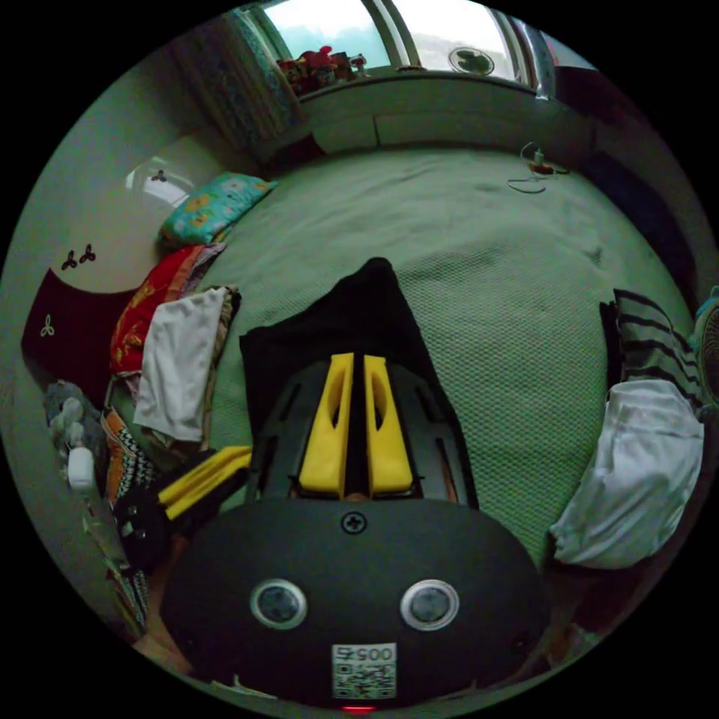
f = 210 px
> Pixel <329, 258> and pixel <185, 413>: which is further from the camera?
Pixel <329, 258> is further.
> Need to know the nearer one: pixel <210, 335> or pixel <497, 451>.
The nearer one is pixel <497, 451>.
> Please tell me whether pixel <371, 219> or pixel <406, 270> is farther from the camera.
Pixel <371, 219>, it's more distant.
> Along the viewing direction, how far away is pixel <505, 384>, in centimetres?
Looks like 25.1 centimetres.
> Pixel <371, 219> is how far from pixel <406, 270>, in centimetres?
Somewhere around 23.8 centimetres.
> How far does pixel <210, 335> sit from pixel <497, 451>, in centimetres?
Straight line: 53.8 centimetres.
